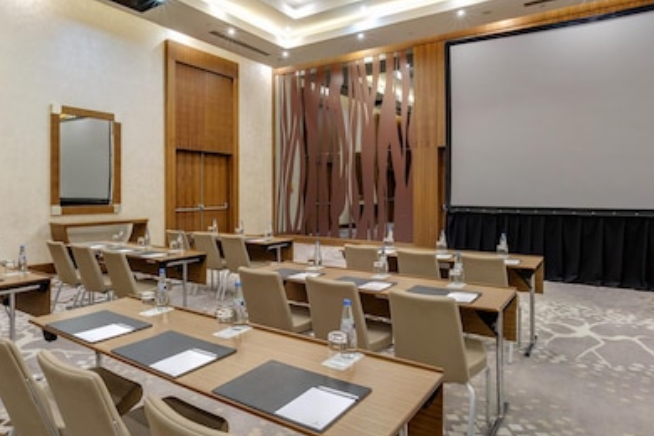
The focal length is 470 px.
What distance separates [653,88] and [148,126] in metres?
8.02

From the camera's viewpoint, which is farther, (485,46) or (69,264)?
(485,46)

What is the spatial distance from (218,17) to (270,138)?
4.39m

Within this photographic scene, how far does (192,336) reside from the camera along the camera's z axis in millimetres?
2190

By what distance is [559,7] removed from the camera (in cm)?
803

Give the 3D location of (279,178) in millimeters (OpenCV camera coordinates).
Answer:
(-1276, -1025, 11864)

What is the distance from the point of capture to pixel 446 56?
9.08m

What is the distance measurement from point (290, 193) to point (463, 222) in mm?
4454

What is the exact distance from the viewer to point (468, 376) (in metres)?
2.73

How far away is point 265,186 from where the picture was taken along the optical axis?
11.7m

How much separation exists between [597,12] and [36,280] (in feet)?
28.9

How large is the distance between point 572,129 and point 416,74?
119 inches

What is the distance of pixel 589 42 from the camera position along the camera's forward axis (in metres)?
7.81

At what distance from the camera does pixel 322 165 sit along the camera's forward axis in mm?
11093

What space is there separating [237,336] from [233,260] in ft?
12.2

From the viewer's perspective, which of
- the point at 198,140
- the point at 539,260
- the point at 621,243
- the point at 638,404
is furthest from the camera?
the point at 198,140

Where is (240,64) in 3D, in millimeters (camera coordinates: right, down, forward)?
(-2064, -3637, 10638)

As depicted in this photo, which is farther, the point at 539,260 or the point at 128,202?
the point at 128,202

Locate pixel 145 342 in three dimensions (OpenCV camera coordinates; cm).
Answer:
(-84, 57, 205)

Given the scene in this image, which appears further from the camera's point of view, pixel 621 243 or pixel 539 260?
pixel 621 243

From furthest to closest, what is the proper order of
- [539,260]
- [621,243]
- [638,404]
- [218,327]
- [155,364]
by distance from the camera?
1. [621,243]
2. [539,260]
3. [638,404]
4. [218,327]
5. [155,364]

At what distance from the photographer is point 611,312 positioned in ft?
20.3

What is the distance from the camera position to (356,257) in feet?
16.3
